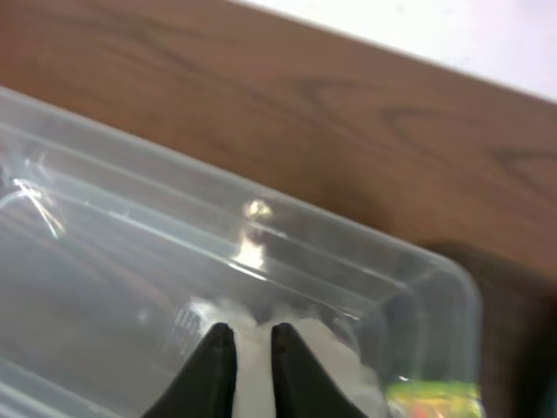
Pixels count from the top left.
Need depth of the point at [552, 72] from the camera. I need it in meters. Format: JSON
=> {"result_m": 0.394}
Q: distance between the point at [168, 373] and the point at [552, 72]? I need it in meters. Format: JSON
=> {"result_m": 0.447}
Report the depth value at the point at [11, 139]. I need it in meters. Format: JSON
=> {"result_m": 0.250}
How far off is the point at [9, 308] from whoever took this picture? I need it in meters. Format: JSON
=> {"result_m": 0.234}
